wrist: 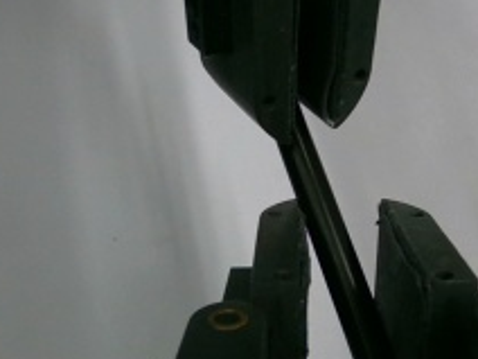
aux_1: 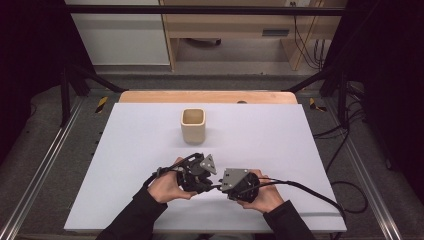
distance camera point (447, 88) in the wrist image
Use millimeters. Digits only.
215

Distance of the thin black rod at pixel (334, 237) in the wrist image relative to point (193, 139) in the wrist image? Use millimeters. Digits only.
104

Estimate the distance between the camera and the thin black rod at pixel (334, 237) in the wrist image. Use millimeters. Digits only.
88

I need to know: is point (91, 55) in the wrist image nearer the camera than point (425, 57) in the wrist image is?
yes

